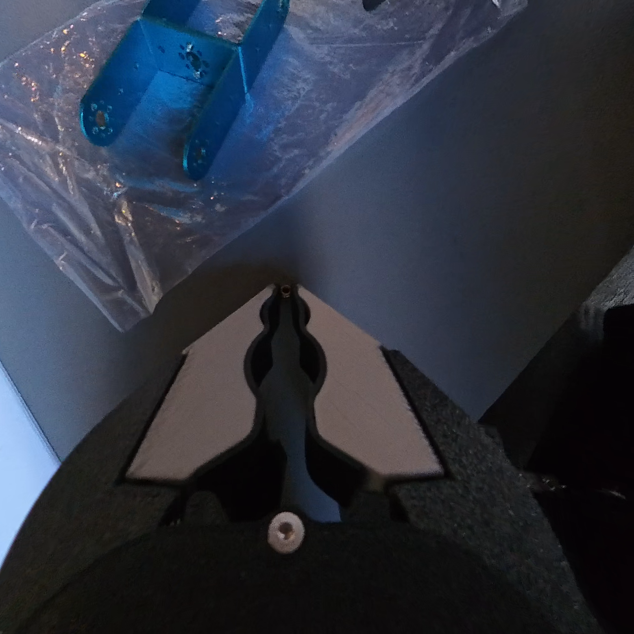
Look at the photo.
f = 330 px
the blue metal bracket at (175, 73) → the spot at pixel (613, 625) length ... 35 centimeters
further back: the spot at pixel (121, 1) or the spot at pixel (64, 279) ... the spot at pixel (121, 1)
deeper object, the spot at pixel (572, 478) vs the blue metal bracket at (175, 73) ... the spot at pixel (572, 478)
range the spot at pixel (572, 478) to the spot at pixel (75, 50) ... 38 centimeters
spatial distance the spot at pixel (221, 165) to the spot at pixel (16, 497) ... 18 centimeters
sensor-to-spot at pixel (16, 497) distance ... 12 centimeters
